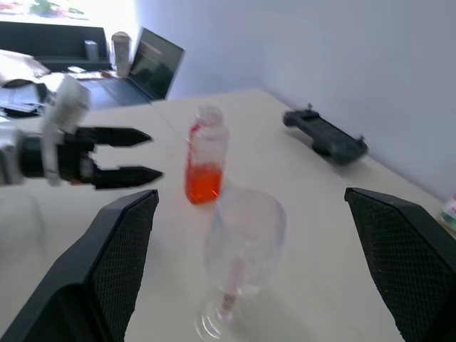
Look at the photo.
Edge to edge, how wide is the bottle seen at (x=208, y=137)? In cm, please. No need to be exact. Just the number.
5

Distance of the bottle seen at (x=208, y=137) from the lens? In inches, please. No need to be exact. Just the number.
15

